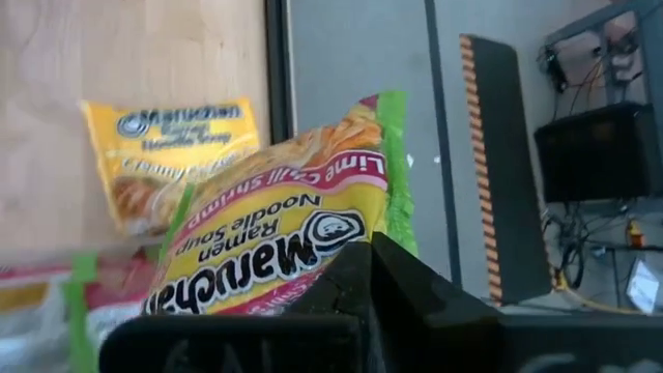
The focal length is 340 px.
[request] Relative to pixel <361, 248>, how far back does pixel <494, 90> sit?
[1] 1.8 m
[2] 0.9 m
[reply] [1] 1.8 m
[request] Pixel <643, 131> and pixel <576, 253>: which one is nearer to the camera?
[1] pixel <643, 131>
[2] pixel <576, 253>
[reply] [1] pixel <643, 131>
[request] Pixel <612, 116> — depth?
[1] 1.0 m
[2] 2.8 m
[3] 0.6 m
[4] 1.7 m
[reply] [4] 1.7 m
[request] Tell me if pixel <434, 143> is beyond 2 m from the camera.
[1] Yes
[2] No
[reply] [2] No
